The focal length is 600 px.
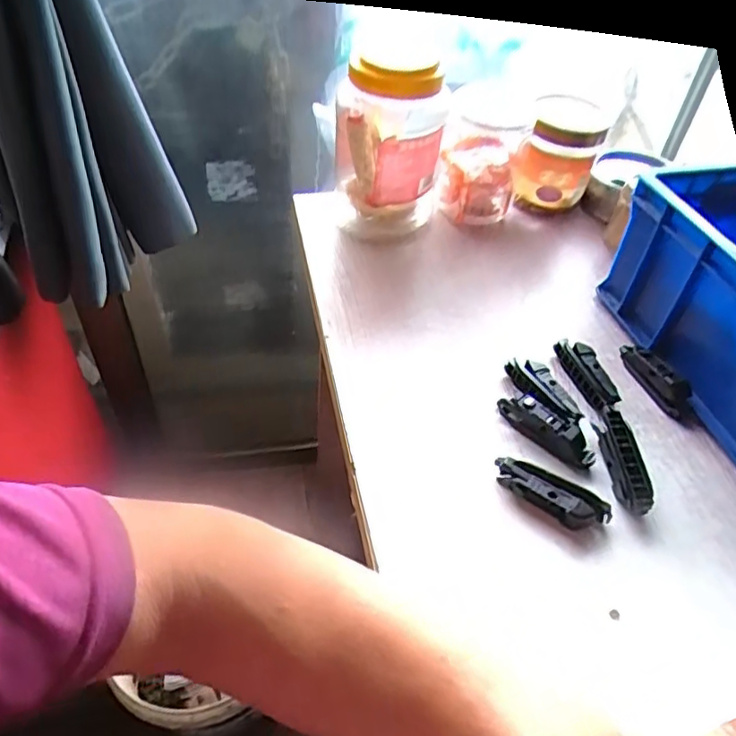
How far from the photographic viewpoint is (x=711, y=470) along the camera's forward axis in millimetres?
447

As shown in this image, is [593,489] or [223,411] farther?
[223,411]

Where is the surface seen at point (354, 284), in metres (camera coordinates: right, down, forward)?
(-0.013, -0.079, 0.568)

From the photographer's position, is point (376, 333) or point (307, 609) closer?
point (307, 609)

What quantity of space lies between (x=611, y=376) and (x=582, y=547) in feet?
0.520

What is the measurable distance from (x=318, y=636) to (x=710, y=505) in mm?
307

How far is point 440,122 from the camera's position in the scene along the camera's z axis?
54.1 cm

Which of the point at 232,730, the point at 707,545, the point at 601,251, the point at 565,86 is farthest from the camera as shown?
the point at 565,86

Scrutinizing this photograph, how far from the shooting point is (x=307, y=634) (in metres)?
0.273

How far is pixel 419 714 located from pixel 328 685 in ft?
0.143

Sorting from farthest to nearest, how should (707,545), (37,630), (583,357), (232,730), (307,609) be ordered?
(232,730) → (583,357) → (707,545) → (307,609) → (37,630)

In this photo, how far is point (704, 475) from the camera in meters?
0.443

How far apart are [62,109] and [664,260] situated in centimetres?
57.8

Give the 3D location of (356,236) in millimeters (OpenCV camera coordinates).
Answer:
(-11, -134, 611)

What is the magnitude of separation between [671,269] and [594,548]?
234 millimetres

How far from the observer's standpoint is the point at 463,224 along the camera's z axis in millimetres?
626

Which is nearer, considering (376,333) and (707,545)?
(707,545)

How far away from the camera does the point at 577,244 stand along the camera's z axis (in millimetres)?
638

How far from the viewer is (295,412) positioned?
4.472 feet

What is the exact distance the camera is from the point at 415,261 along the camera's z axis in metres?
0.596

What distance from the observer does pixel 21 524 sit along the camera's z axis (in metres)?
0.230

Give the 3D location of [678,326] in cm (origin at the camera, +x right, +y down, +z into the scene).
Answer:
(25.0, -3.4, 48.4)

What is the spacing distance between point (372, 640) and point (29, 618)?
143mm
